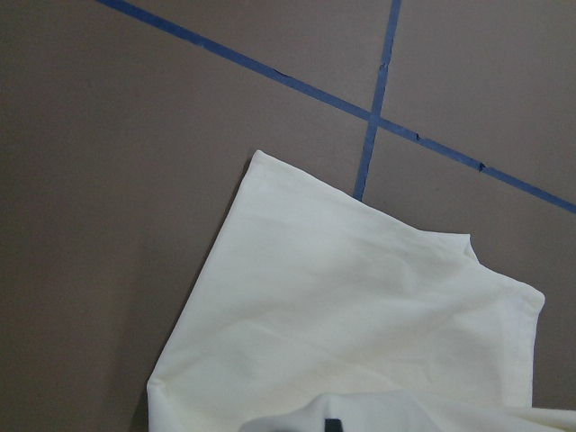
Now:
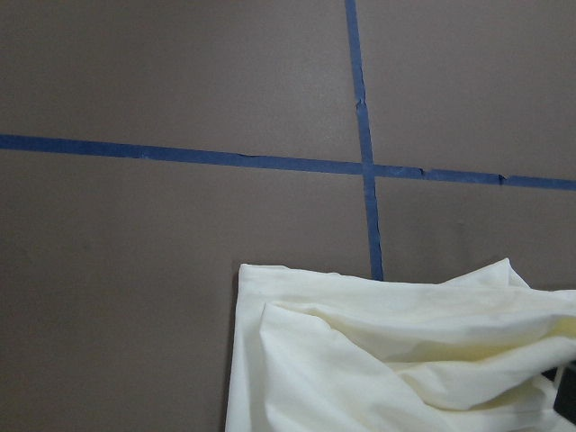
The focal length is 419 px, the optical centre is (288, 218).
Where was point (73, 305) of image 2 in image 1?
[114, 134]
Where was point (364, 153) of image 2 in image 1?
[374, 105]
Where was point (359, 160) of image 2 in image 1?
[369, 109]
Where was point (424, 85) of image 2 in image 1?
[440, 71]
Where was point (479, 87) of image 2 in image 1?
[485, 89]
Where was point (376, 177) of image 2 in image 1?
[379, 127]
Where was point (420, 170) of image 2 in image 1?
[416, 135]
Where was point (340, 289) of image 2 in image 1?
[324, 197]
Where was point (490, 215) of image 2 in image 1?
[462, 190]
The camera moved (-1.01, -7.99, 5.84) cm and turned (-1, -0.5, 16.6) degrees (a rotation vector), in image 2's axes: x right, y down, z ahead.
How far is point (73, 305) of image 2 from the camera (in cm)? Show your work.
In image 1: (114, 134)
Lens distortion: small
Corrected for the turn = (114, 134) rotated by (1, 0.5, -16.6) degrees = (100, 180)
Parallax in y = 180 - 305 = -125 px
Pixels from centre = 180 - 218 = -38 px
Depth = (focal length * move down - pixels from centre * move ahead) / parallax = (419 * (-7.99) - (-38) * 5.84) / (-125) = (-3347.81 - (-221.92)) / (-125) = -3125.89 / (-125) = 25.0 cm
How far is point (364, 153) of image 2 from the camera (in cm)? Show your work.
In image 1: (374, 105)
Lens distortion: small
Corrected for the turn = (374, 105) rotated by (1, 0.5, -16.6) degrees = (341, 76)
Parallax in y = 76 - 153 = -77 px
Pixels from centre = 76 - 218 = -142 px
Depth = (focal length * move down - pixels from centre * move ahead) / parallax = (419 * (-7.99) - (-142) * 5.84) / (-77) = (-3347.81 - (-829.28)) / (-77) = -2518.53 / (-77) = 32.7 cm
